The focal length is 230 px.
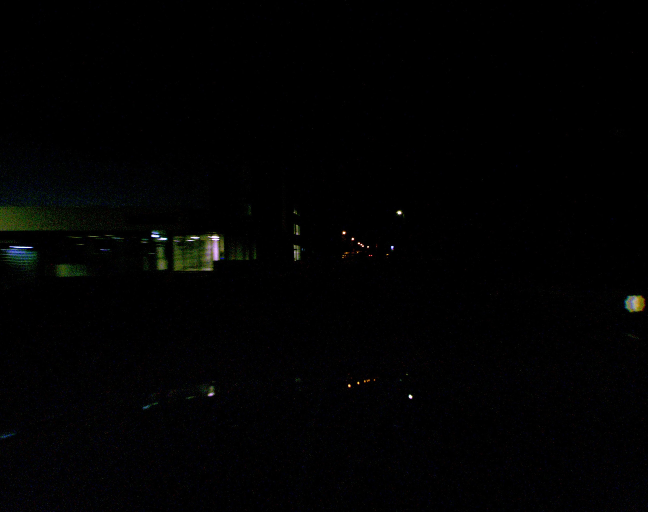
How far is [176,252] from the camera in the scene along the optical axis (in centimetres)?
1985

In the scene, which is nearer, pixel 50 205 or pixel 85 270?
pixel 50 205

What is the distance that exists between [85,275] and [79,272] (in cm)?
44

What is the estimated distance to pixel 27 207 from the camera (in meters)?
16.3

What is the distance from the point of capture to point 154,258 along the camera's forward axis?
61.3 ft

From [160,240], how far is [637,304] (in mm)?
29711

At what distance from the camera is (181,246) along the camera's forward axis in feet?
64.8

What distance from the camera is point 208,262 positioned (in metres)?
19.3

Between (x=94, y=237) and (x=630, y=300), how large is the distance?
31.7 m

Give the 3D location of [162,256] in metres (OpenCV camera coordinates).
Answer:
(-14.46, -0.17, 20.18)

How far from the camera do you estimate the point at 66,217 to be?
15381mm

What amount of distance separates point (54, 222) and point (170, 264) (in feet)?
23.9

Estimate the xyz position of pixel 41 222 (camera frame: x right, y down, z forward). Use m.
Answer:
(-19.00, -2.38, 15.22)

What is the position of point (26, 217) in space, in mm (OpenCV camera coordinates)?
(-19830, -2735, 15115)

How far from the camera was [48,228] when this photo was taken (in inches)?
602

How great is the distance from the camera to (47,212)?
1524cm

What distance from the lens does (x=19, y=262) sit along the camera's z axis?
46.1 feet

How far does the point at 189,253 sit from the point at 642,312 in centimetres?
2440

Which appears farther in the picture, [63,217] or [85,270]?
[85,270]

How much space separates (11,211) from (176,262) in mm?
9741
